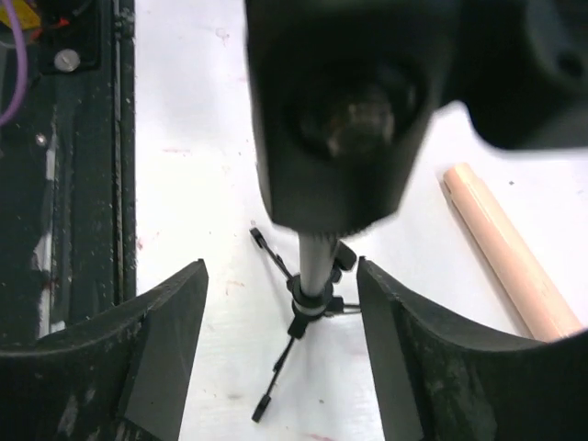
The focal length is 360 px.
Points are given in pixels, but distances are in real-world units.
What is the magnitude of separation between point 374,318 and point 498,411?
68 millimetres

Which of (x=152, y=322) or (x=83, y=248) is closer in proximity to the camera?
(x=152, y=322)

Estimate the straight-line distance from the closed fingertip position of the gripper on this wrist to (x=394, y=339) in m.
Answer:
0.064

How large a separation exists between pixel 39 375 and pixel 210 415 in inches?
11.48

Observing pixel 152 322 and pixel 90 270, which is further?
pixel 90 270

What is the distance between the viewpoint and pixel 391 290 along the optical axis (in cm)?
10.7

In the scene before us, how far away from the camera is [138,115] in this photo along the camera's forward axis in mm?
394

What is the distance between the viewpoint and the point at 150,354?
0.298 feet

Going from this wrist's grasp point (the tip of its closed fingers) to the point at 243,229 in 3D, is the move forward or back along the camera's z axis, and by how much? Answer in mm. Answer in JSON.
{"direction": "forward", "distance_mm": 202}

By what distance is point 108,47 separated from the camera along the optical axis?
426 millimetres

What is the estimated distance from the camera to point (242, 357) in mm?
317

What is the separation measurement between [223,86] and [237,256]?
19.4 centimetres

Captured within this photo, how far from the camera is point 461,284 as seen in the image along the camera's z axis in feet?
1.067

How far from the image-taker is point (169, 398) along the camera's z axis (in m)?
0.104

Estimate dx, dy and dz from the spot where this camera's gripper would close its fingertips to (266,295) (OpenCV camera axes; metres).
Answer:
(-0.021, 0.047, 0.183)

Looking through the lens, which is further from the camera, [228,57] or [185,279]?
[228,57]

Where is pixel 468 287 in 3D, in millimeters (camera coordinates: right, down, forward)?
(155, 58, 324)

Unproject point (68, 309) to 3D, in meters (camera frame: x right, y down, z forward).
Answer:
(-0.215, 0.082, 0.337)

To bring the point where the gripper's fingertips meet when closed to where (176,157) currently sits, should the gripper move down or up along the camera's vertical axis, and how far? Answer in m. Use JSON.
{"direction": "up", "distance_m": 0.088}

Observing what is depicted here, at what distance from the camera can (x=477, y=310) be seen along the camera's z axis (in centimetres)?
31.8

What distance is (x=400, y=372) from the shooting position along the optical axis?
0.295ft

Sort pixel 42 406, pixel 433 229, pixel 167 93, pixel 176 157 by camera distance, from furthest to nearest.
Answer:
pixel 167 93
pixel 176 157
pixel 433 229
pixel 42 406

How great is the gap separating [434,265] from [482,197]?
7.4 centimetres

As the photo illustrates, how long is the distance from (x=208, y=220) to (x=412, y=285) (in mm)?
203

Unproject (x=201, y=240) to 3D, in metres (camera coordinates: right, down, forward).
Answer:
(-0.092, 0.017, 0.350)

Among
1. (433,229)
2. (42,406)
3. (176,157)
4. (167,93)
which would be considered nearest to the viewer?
(42,406)

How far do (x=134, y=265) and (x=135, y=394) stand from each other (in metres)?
0.290
